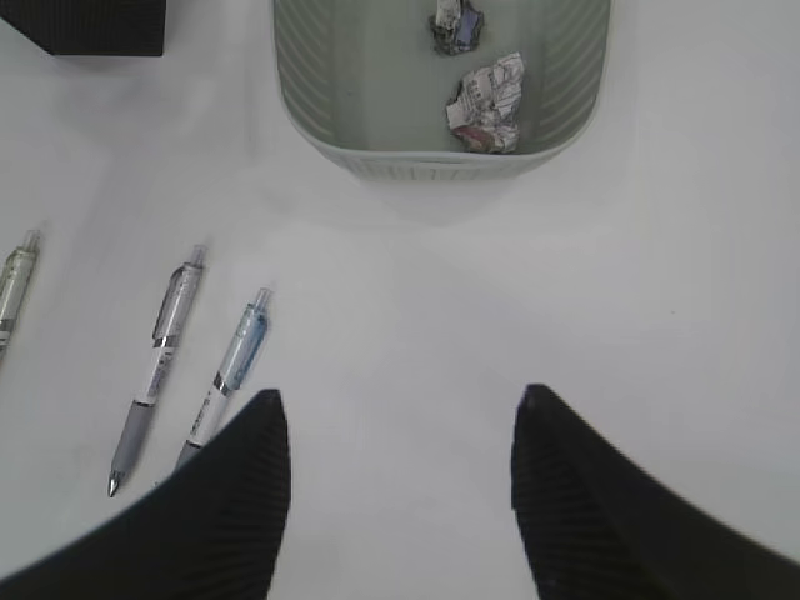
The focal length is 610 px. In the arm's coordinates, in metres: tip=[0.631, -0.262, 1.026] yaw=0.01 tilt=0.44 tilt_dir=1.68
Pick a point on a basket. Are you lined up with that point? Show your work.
Basket: pixel (368, 88)
Going straight down, the gripper lands at: (410, 322)
Offset right in the picture: about -0.025 m
Offset up in the picture: about 0.142 m
Picture right, in the arm's axes = (cos(yaw), sin(yaw)) = (cos(0.01), sin(0.01)) = (1.000, 0.010)
Picture up, in the arm's axes = (-sin(yaw), cos(yaw)) = (-0.010, 1.000)
Move = offset right * picture right + offset up * picture up = -0.025 * (1.000, 0.010) + 0.142 * (-0.010, 1.000) = (-0.026, 0.142) m
New position = tip + move = (0.631, -0.262) + (-0.026, 0.142) = (0.605, -0.120) m
Length of the move = sqrt((-0.026)^2 + 0.142^2) = 0.144 m
Lined up (within 0.02 m)? 0.144 >= 0.02, so no
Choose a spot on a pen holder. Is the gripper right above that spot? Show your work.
Pen holder: pixel (104, 28)
Going straight down, the gripper lands at: (410, 322)
Offset right in the picture: about -0.171 m
Offset up in the picture: about 0.169 m
Picture right, in the arm's axes = (cos(yaw), sin(yaw)) = (cos(0.01), sin(0.01)) = (1.000, 0.010)
Picture up, in the arm's axes = (-sin(yaw), cos(yaw)) = (-0.010, 1.000)
Move = offset right * picture right + offset up * picture up = -0.171 * (1.000, 0.010) + 0.169 * (-0.010, 1.000) = (-0.173, 0.167) m
New position = tip + move = (0.631, -0.262) + (-0.173, 0.167) = (0.458, -0.095) m
Length of the move = sqrt((-0.173)^2 + 0.167^2) = 0.240 m
Lined up (within 0.02 m)? 0.240 >= 0.02, so no
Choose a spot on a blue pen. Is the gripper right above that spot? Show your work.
Blue pen: pixel (251, 330)
Going straight down, the gripper lands at: (410, 322)
Offset right in the picture: about -0.092 m
Offset up in the picture: about -0.003 m
Picture right, in the arm's axes = (cos(yaw), sin(yaw)) = (cos(0.01), sin(0.01)) = (1.000, 0.010)
Picture up, in the arm's axes = (-sin(yaw), cos(yaw)) = (-0.010, 1.000)
Move = offset right * picture right + offset up * picture up = -0.092 * (1.000, 0.010) + (-0.003) * (-0.010, 1.000) = (-0.092, -0.004) m
New position = tip + move = (0.631, -0.262) + (-0.092, -0.004) = (0.539, -0.266) m
Length of the move = sqrt((-0.092)^2 + (-0.004)^2) = 0.092 m
Lined up (within 0.02 m)? 0.092 >= 0.02, so no
